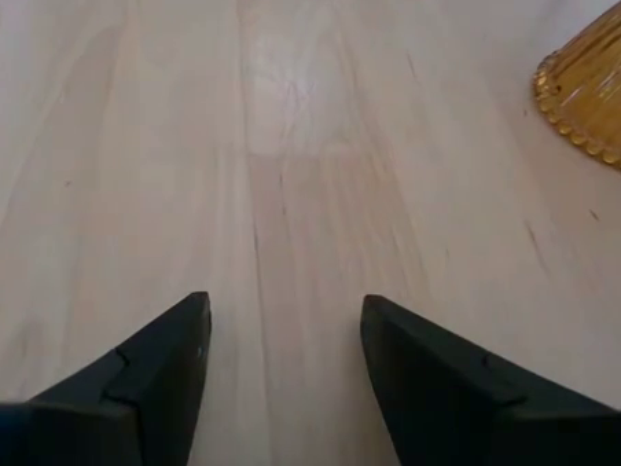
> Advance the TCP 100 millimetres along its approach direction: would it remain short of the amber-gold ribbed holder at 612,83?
no
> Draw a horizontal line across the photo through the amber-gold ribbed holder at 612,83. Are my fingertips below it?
yes
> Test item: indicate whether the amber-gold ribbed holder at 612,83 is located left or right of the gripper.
right
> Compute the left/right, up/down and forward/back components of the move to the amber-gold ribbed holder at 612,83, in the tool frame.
right: 109 millimetres, up: 53 millimetres, forward: 60 millimetres
